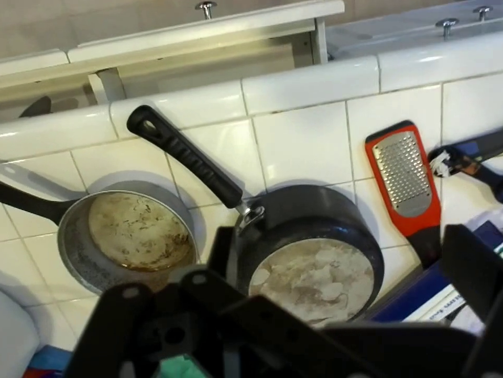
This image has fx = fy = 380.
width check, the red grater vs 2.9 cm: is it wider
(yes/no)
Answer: Yes.
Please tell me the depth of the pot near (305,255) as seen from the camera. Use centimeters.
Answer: 41.6 cm.
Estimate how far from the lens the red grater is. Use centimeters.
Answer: 46.2 cm.
